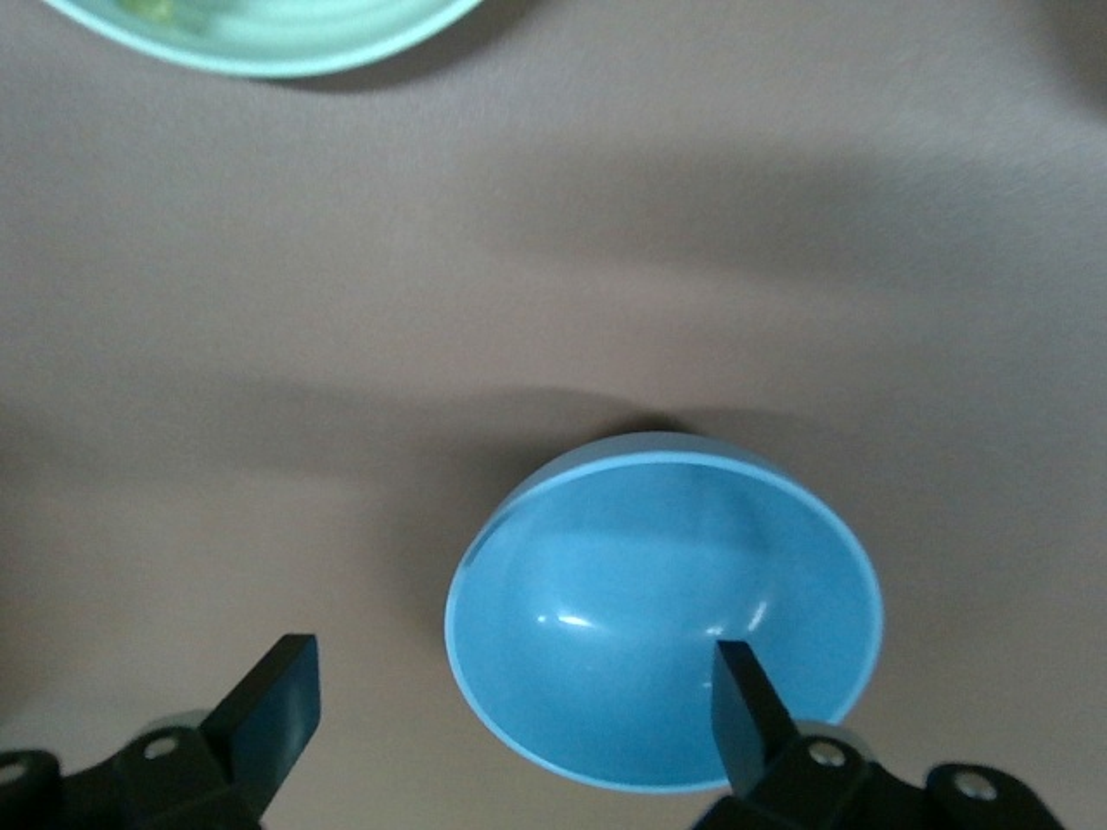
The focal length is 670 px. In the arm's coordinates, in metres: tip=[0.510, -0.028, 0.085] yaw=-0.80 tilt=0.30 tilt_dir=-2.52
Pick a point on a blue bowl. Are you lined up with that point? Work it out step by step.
Blue bowl: pixel (651, 545)
Going straight down, the gripper lands at: (539, 512)
Offset right in the picture ≈ 0.041 m
Offset up in the picture ≈ -0.018 m
Picture right, in the arm's axes = (cos(yaw), sin(yaw)) = (cos(-0.80), sin(-0.80)) = (0.697, -0.717)
Picture up, in the arm's axes = (-sin(yaw), cos(yaw)) = (0.717, 0.697)
Move = offset right × picture right + offset up × picture up = 0.041 × (0.697, -0.717) + (-0.018) × (0.717, 0.697) = (0.016, -0.042) m
Target = tip + move = (0.510, -0.028) + (0.016, -0.042) = (0.526, -0.070) m
Distance to move = √(0.016² + (-0.042)²) = 0.045 m
Lined up (within 0.02 m)? 0.045 ≥ 0.02, so no
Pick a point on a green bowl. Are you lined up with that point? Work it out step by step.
Green bowl: pixel (260, 38)
Going straight down, the gripper lands at: (539, 512)
Offset right in the picture ≈ -0.072 m
Offset up in the picture ≈ 0.150 m
Picture right, in the arm's axes = (cos(yaw), sin(yaw)) = (cos(-0.80), sin(-0.80)) = (0.697, -0.717)
Picture up, in the arm's axes = (-sin(yaw), cos(yaw)) = (0.717, 0.697)
Move = offset right × picture right + offset up × picture up = -0.072 × (0.697, -0.717) + 0.150 × (0.717, 0.697) = (0.057, 0.156) m
Target = tip + move = (0.510, -0.028) + (0.057, 0.156) = (0.567, 0.128) m
Distance to move = √(0.057² + 0.156²) = 0.166 m
Lined up (within 0.02 m)? 0.166 ≥ 0.02, so no
